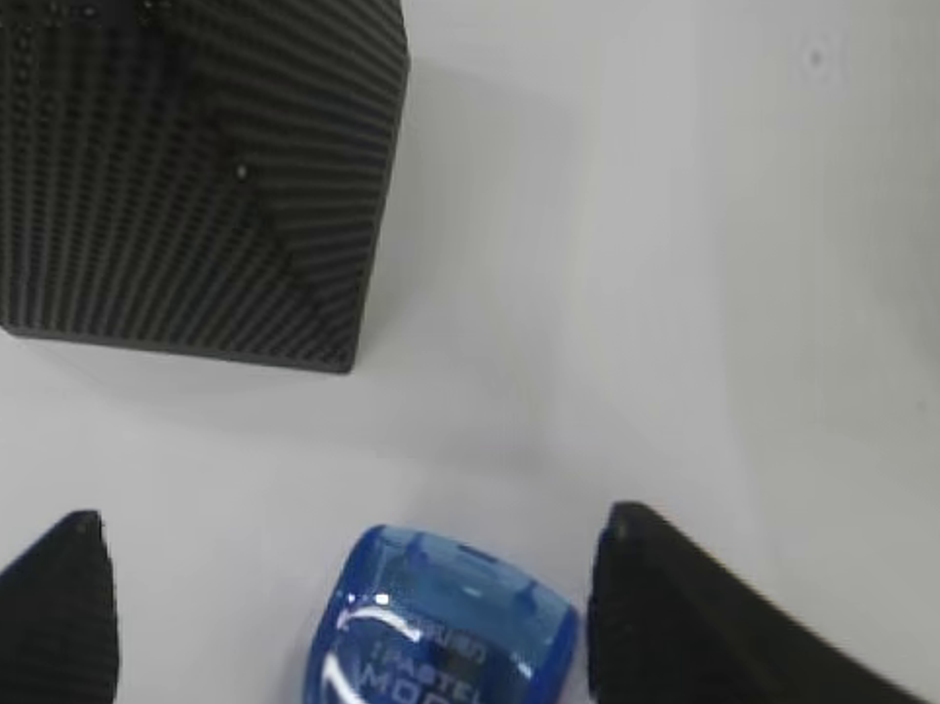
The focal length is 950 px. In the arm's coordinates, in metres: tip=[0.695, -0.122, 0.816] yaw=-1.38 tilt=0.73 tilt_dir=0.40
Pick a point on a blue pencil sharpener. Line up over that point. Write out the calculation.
Blue pencil sharpener: pixel (443, 703)
Where the gripper would land: (378, 550)
Gap right in the picture ≈ 0.009 m
Gap up in the picture ≈ -0.022 m
Picture right, in the arm's axes = (cos(yaw), sin(yaw)) = (cos(-1.38), sin(-1.38)) = (0.190, -0.982)
Picture up, in the arm's axes = (-sin(yaw), cos(yaw)) = (0.982, 0.190)
Move = gap right × picture right + gap up × picture up = 0.009 × (0.190, -0.982) + (-0.022) × (0.982, 0.190) = (-0.020, -0.013) m
Goal = tip + move = (0.695, -0.122) + (-0.020, -0.013) = (0.675, -0.135) m
Length of the move = √((-0.020)² + (-0.013)²) = 0.024 m
Lined up to begin with (within 0.02 m)? 0.024 ≥ 0.02, so no
